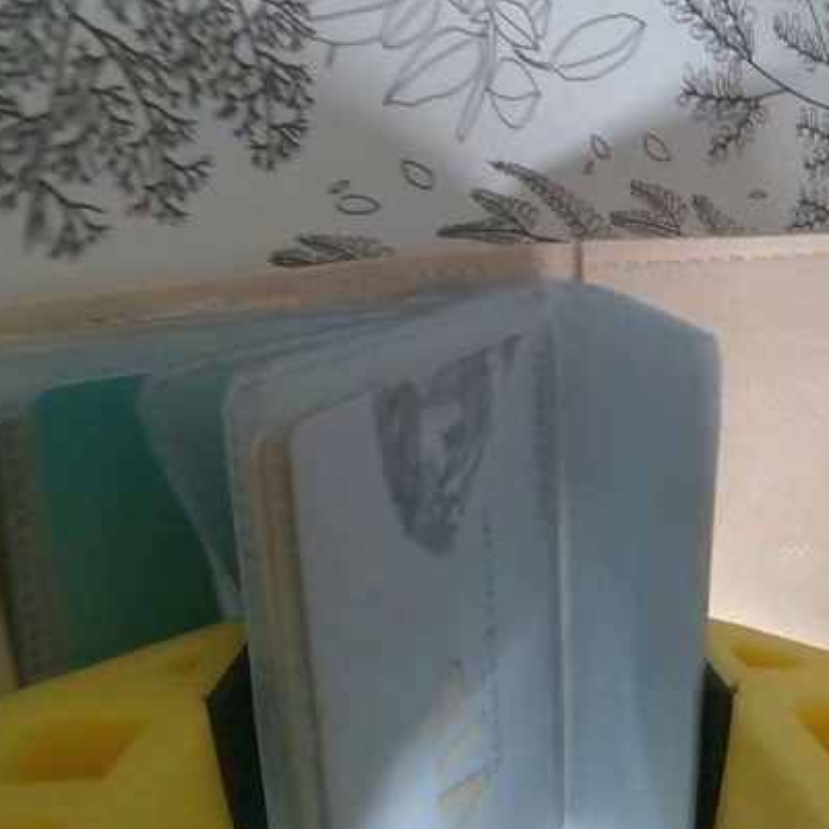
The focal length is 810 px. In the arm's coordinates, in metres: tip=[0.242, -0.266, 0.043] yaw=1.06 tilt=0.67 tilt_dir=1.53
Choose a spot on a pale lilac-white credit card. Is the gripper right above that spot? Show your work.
Pale lilac-white credit card: at (428, 567)
Spot straight below the gripper: (464, 651)
Offset right in the image ~ -0.005 m
Offset up in the image ~ 0.012 m
Image right, in the arm's axes = (cos(yaw), sin(yaw)) = (cos(1.06), sin(1.06)) = (0.489, 0.872)
Image up, in the arm's axes = (-sin(yaw), cos(yaw)) = (-0.872, 0.489)
Move = offset right * image right + offset up * image up = -0.005 * (0.489, 0.872) + 0.012 * (-0.872, 0.489) = (-0.013, 0.002) m
Target = tip + move = (0.242, -0.266) + (-0.013, 0.002) = (0.229, -0.264) m
Length of the move = sqrt((-0.013)**2 + 0.002**2) = 0.013 m
Lined up (within 0.02 m)? 0.013 < 0.02, so yes
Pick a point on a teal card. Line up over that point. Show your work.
Teal card: at (108, 505)
Spot straight below the gripper: (464, 651)
Offset right in the image ~ -0.033 m
Offset up in the image ~ 0.020 m
Image right, in the arm's axes = (cos(yaw), sin(yaw)) = (cos(1.06), sin(1.06)) = (0.489, 0.872)
Image up, in the arm's axes = (-sin(yaw), cos(yaw)) = (-0.872, 0.489)
Move = offset right * image right + offset up * image up = -0.033 * (0.489, 0.872) + 0.020 * (-0.872, 0.489) = (-0.034, -0.019) m
Target = tip + move = (0.242, -0.266) + (-0.034, -0.019) = (0.208, -0.285) m
Length of the move = sqrt((-0.034)**2 + (-0.019)**2) = 0.039 m
Lined up to begin with (within 0.02 m)? 0.039 >= 0.02, so no
